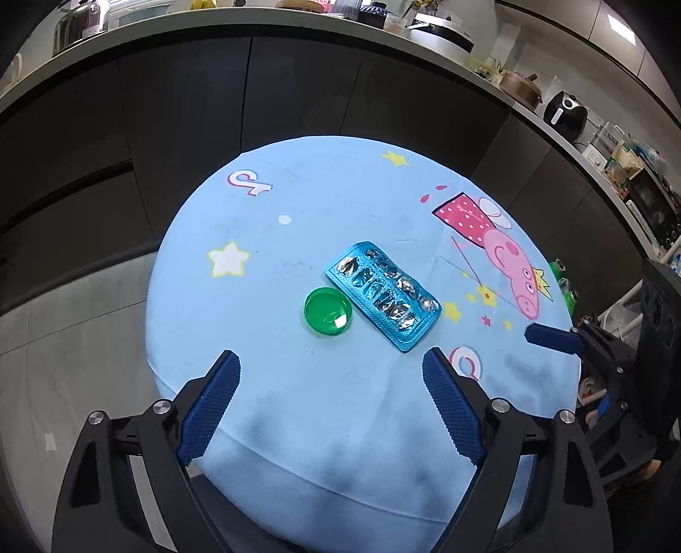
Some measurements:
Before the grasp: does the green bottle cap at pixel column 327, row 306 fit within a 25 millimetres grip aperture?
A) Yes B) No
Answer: B)
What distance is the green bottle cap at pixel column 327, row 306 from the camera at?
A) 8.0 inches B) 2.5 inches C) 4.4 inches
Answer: A)
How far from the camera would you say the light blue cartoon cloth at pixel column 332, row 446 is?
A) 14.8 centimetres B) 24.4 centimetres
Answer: A)
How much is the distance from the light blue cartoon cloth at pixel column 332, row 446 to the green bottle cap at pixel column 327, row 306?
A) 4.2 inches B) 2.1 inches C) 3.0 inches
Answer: A)
